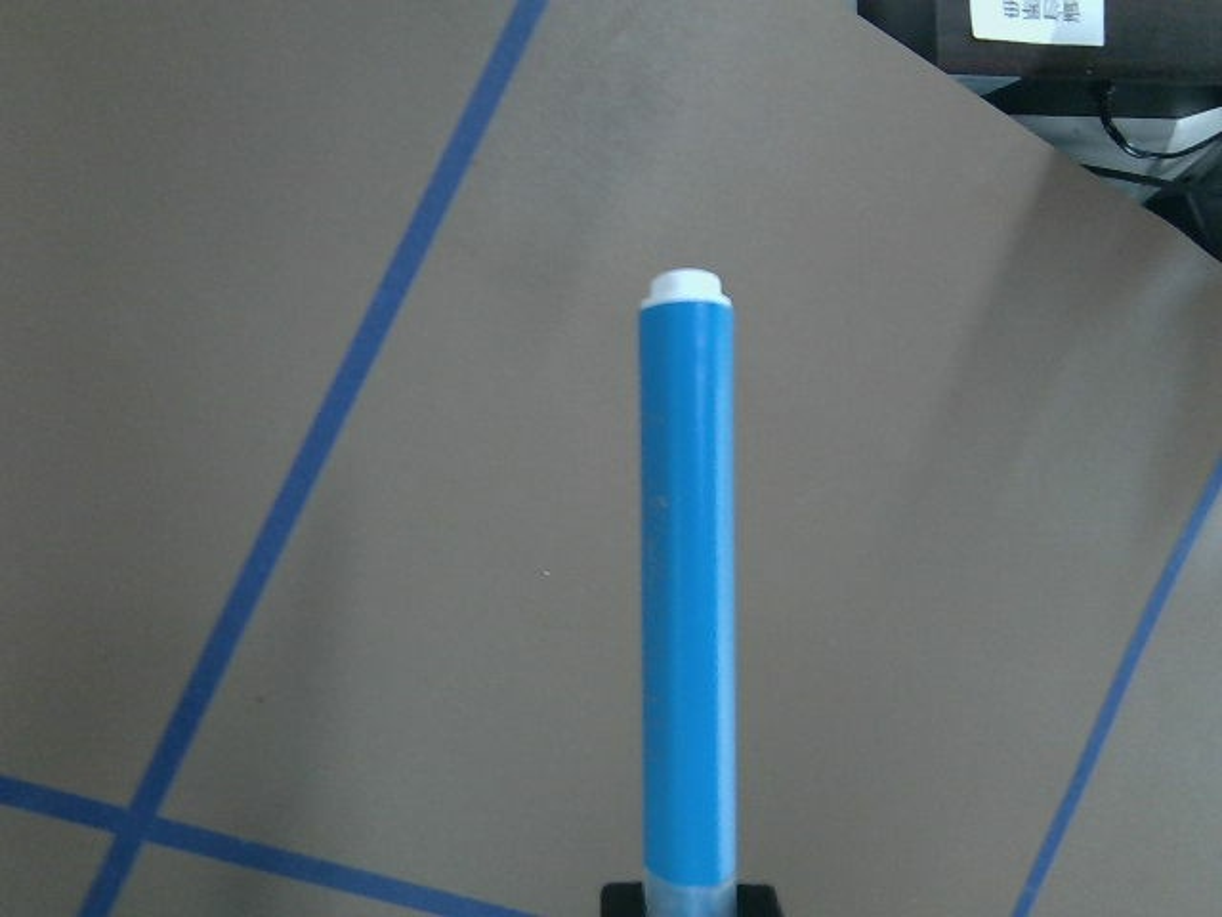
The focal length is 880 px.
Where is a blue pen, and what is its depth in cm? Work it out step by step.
Pixel: (684, 314)
Edge pixels: (643, 593), (731, 592)
Span in pixels = √((731 − 643)² + (593 − 592)²) = 88 px
Physical span ≈ 1.4 cm
Distance = focal length × physical span / span in pixels = 880 × 1.4 / 88 = 14.0 cm
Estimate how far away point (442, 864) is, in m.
0.35
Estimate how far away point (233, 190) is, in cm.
30.5
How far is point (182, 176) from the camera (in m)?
0.30
